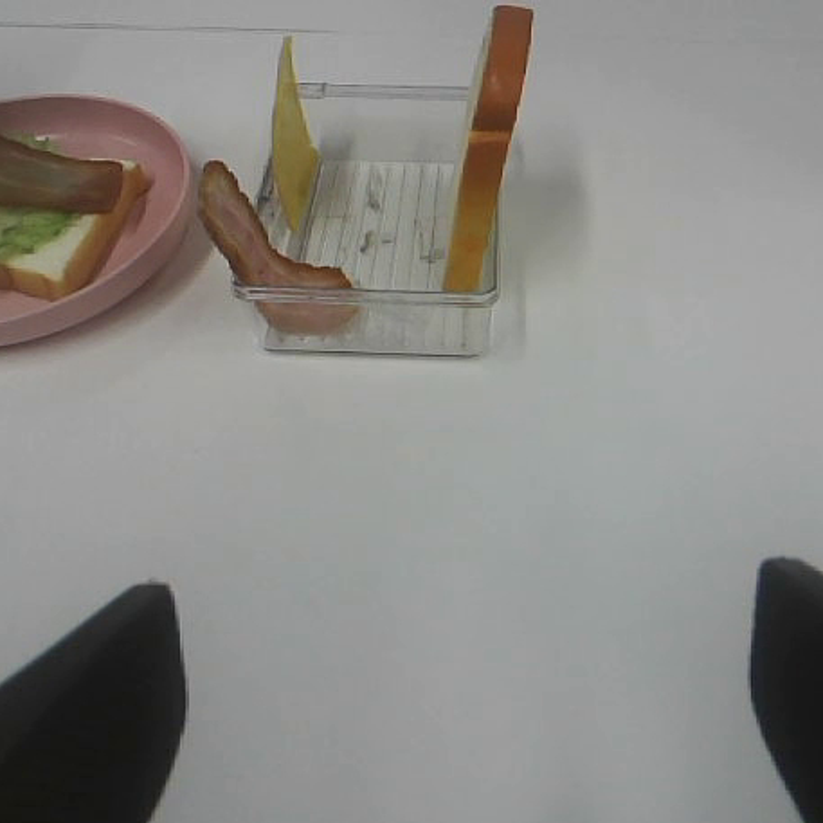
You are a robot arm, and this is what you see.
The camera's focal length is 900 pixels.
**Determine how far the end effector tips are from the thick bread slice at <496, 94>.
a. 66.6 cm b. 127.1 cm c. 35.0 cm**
c. 35.0 cm

